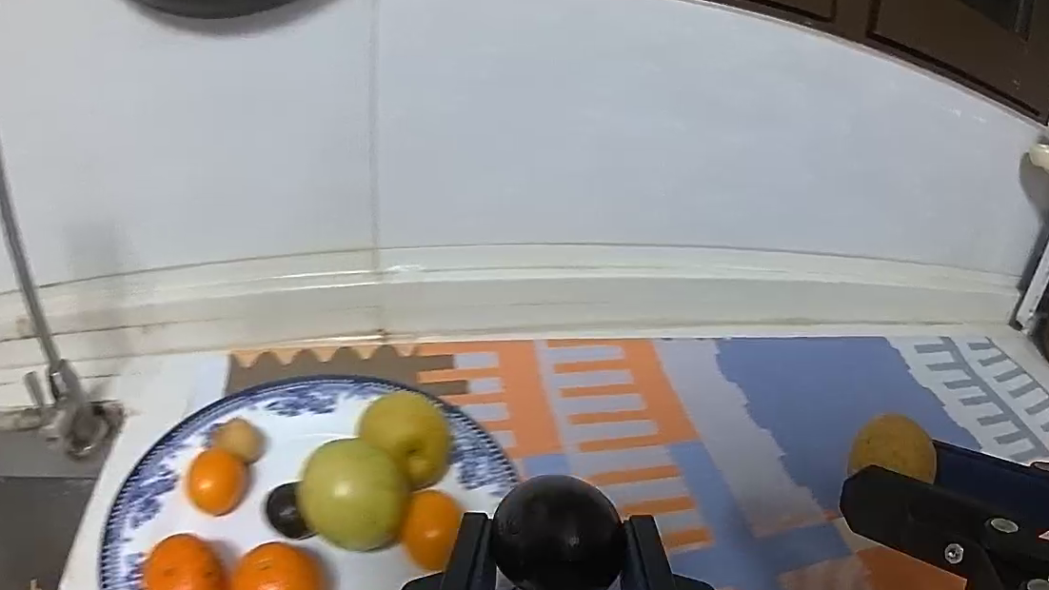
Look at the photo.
To approach the dark round fruit at x=555, y=537 from the side away from the large green fruit at x=354, y=490, do I come in from the left or right, in the camera view? Right.
Suppose the image is cut down the middle and the two halves trade places. Would the part of the blue-and-white plate at x=302, y=412 then sit in the right-hand half? Yes.
